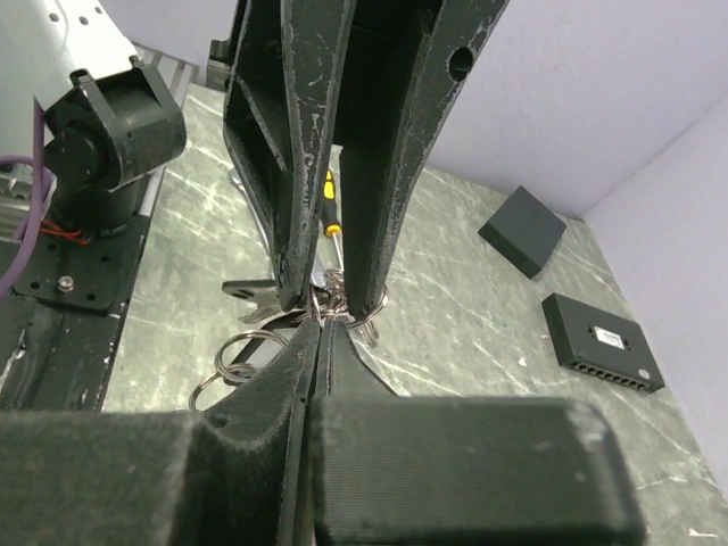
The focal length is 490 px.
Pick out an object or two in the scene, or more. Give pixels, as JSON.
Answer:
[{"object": "keyring", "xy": [241, 347]}]

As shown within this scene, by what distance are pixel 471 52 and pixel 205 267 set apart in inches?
14.58

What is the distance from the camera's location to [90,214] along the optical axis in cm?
39.2

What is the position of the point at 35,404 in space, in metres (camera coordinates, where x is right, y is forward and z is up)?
(-0.225, 0.327, -0.090)

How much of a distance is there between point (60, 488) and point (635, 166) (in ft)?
3.140

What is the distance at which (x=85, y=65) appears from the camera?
31.6 cm

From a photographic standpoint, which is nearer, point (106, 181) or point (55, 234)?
point (106, 181)

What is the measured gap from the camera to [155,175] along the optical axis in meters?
0.498

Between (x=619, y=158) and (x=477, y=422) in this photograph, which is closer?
(x=477, y=422)

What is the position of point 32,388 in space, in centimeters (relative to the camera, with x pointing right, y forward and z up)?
(-23.0, 33.1, -8.0)

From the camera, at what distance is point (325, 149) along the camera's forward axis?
138mm

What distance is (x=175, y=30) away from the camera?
597 mm

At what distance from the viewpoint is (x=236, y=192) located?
537mm

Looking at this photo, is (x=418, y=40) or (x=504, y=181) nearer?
(x=418, y=40)

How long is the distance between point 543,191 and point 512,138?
14.6cm

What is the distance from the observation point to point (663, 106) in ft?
2.455

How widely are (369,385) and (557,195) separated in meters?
0.869

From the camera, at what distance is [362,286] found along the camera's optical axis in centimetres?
15.3
